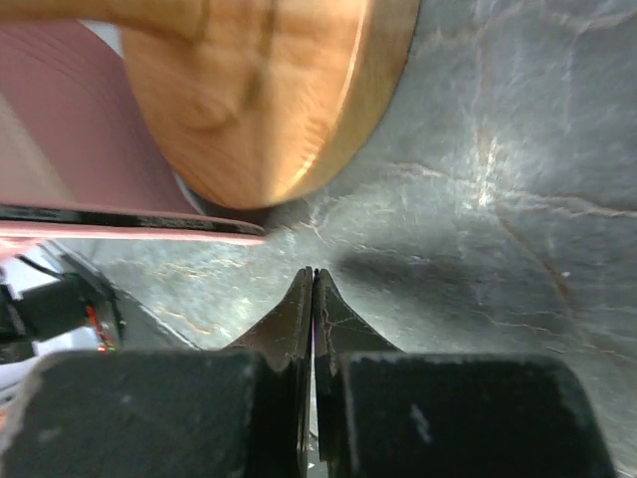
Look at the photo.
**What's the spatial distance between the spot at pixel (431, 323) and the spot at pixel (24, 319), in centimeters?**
44.9

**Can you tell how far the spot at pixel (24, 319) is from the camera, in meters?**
0.406

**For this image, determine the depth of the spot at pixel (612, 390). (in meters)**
0.094

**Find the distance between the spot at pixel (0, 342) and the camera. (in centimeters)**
37.6

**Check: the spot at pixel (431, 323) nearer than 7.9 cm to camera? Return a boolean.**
False

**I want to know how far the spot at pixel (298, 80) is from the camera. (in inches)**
4.3

